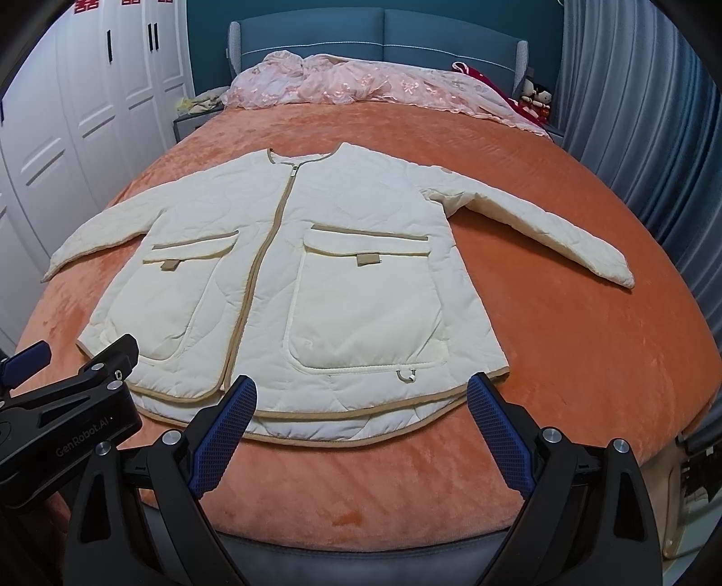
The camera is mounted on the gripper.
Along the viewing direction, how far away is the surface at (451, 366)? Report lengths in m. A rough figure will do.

around 0.25 metres

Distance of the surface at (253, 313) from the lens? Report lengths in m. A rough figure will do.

around 0.29 metres

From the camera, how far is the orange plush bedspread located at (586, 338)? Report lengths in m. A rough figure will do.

around 0.29 metres

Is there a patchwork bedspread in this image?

no

